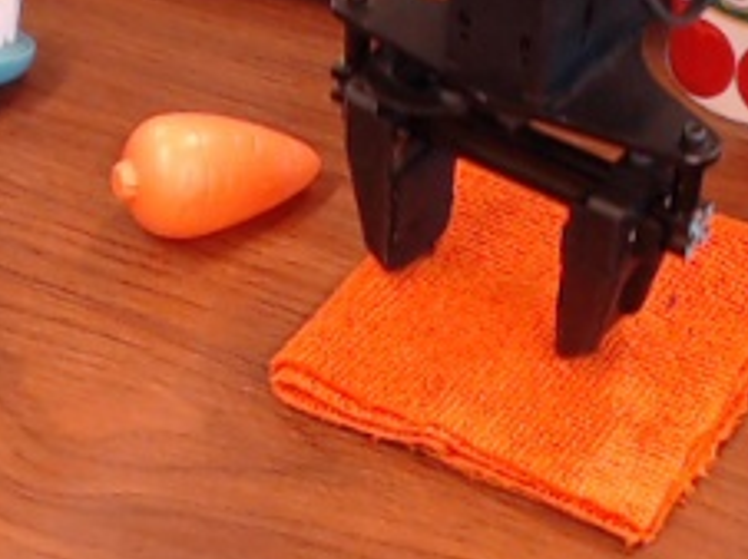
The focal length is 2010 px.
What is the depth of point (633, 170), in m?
0.446
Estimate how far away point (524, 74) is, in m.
0.442
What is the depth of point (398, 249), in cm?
50.7
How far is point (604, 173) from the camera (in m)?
0.457
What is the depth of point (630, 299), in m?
0.489
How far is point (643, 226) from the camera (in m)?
0.451
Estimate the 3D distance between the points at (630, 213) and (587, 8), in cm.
4.6
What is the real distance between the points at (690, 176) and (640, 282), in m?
0.049
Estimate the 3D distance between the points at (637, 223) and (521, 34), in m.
0.049
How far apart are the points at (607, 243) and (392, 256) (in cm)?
7.3
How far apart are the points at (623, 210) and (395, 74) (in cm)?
7.0
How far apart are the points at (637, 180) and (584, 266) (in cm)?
2.5
